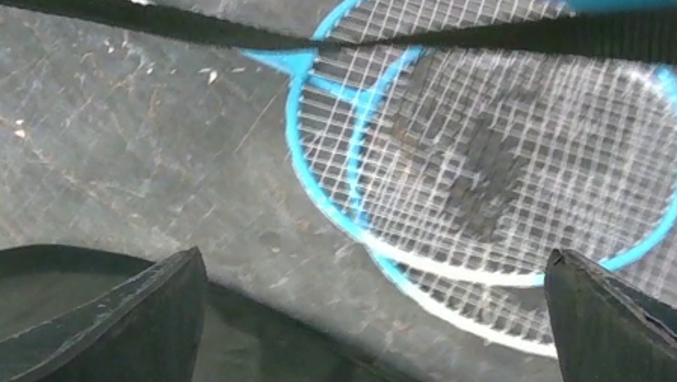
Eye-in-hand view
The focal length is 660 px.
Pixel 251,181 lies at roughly 41.4cm from the camera.
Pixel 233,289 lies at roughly 39.8cm from the camera.
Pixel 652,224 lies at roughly 38.3cm from the camera.
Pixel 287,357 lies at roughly 35.5cm from the camera.
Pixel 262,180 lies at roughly 41.3cm from the camera.
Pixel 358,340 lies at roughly 38.5cm from the camera.
